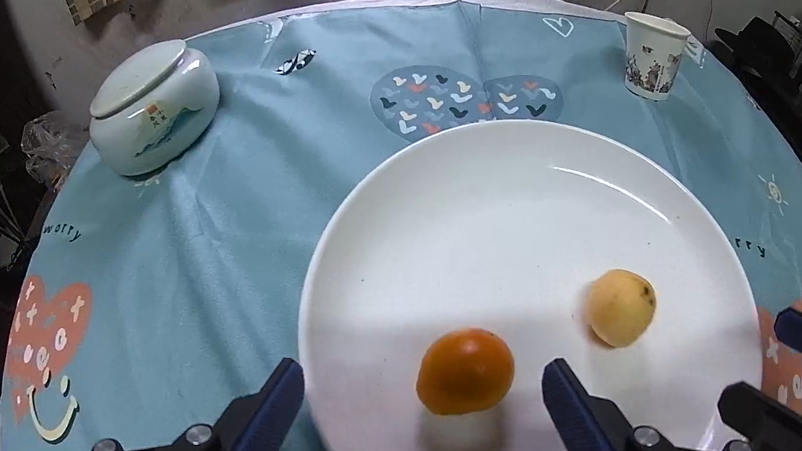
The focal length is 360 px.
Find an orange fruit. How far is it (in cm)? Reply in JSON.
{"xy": [466, 373], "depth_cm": 13.7}
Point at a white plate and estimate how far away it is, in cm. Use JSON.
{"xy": [488, 224], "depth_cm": 21.0}
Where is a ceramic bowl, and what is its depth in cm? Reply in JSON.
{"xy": [157, 101], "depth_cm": 20.8}
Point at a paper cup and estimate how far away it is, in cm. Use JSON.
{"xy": [656, 41], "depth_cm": 23.9}
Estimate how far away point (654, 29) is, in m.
0.23
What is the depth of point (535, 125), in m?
0.22
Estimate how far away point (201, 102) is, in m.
0.25
